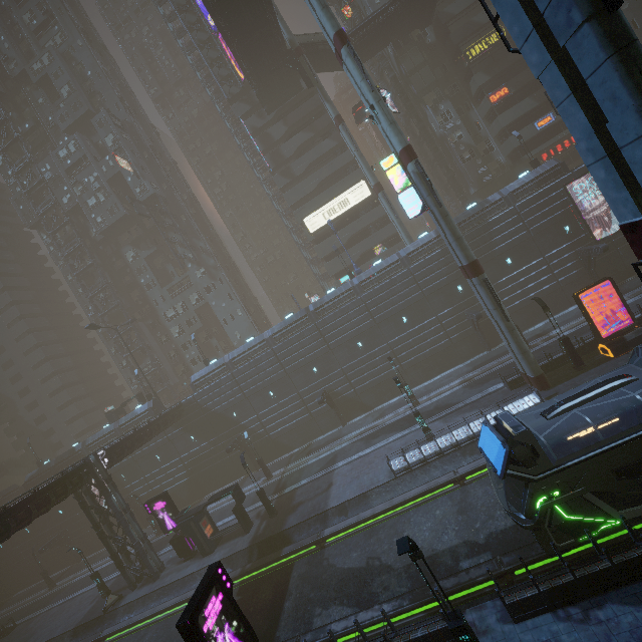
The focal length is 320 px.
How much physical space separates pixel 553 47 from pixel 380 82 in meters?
51.2

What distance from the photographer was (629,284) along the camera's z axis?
30.4 metres

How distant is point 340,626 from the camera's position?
47.8 feet

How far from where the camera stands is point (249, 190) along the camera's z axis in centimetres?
7594

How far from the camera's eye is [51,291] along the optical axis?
220 feet

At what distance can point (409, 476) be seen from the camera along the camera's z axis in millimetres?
21906

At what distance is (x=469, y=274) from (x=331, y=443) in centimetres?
2213

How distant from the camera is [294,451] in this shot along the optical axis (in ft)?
125

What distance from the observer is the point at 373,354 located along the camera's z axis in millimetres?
36188

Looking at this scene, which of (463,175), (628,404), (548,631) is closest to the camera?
(548,631)

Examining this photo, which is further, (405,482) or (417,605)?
(405,482)

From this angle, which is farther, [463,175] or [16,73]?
[16,73]

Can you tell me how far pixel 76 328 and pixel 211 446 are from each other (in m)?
49.0

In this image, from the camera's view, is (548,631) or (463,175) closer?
(548,631)

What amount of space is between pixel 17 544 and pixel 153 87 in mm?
91758

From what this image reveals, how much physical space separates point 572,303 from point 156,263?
59.6 metres

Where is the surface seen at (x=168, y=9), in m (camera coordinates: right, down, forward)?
(-34.79, -70.83, 73.00)

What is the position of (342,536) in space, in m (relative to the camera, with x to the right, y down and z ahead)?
(1.41, 14.08, 21.00)

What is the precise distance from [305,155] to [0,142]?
181 ft

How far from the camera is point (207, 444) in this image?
40250mm

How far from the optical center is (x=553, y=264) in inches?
1287

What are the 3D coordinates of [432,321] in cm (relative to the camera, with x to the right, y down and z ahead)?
(1216, 5, 3491)

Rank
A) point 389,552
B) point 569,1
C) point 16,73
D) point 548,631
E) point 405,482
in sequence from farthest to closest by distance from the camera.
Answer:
point 16,73 → point 405,482 → point 389,552 → point 548,631 → point 569,1
